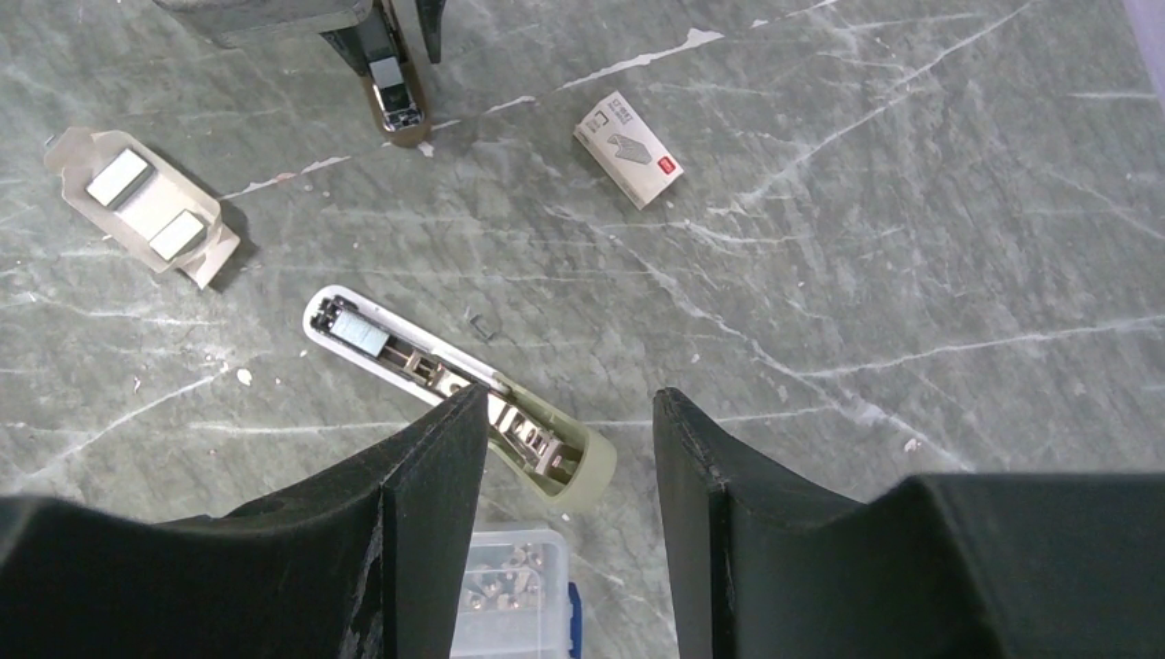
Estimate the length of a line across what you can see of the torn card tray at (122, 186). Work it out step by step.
Real size ≈ 4.2 cm
Edge pixels: (113, 236), (170, 164)
Size in the image = √((170 - 113)² + (236 - 164)²) = 92 px
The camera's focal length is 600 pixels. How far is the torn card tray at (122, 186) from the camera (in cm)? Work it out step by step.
Distance = focal length · real size / size in the image = 600 · 4.2 / 92 = 27.4 cm
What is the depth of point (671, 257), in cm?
32.4
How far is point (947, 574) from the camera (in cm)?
3.3
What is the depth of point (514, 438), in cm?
23.9
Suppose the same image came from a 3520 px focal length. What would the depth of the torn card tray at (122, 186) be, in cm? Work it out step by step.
Distance = focal length · real size / size in the image = 3520 · 4.2 / 92 = 160.7 cm
